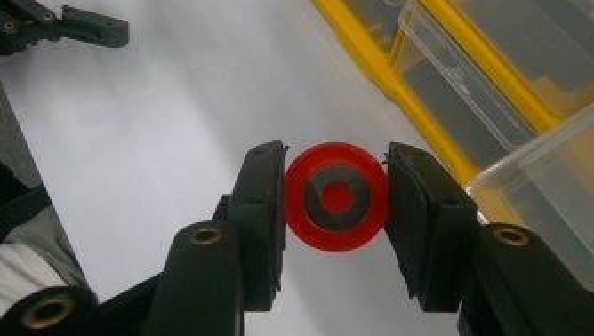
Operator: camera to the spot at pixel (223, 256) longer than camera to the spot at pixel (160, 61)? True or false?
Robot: False.
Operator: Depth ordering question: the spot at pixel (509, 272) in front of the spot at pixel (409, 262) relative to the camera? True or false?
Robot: True.
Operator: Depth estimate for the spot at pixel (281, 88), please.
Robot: The depth is 13.5 inches.
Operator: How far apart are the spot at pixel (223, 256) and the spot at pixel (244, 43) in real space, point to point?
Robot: I'd say 12.7 inches.
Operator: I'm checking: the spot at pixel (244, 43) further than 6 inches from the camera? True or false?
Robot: True.
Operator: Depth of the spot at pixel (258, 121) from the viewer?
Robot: Its depth is about 13.1 inches.
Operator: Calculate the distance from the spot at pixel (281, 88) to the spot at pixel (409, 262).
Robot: It's about 10.8 inches.
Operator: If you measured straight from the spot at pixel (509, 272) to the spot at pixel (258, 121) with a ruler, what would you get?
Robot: I get 11.2 inches.
